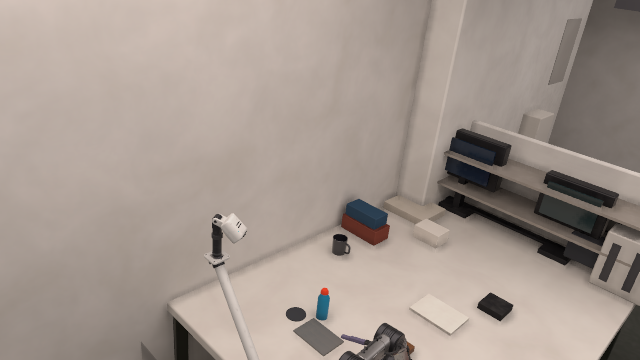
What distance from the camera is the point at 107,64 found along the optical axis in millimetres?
1583

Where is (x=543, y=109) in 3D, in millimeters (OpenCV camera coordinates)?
(1824, -575, 4010)

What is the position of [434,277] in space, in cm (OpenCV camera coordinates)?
(58.4, 49.7, 250.7)

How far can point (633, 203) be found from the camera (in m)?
2.608

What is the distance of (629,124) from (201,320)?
418.4 cm

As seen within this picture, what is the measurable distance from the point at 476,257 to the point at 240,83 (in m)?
1.614

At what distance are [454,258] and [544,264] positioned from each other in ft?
1.672

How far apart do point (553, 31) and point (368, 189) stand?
74.43 inches

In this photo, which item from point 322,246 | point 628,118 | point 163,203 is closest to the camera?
point 163,203

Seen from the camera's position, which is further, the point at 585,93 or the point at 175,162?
the point at 585,93

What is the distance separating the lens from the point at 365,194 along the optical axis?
116.76 inches

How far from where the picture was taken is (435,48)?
276.5 centimetres

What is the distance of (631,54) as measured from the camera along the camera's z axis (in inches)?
168.52

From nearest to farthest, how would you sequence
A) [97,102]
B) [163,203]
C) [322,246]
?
[97,102], [163,203], [322,246]

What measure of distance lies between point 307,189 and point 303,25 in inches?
32.95

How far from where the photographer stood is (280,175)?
7.756ft

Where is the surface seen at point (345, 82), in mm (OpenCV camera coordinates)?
(127, -486, 2451)

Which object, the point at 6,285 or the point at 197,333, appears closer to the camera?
the point at 6,285

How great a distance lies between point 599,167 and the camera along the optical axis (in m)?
2.683

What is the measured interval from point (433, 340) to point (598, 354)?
71.8 centimetres

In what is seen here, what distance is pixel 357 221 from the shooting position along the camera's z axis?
276.7 centimetres

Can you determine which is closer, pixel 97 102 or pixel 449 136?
pixel 97 102

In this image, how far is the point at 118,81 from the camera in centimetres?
162.9
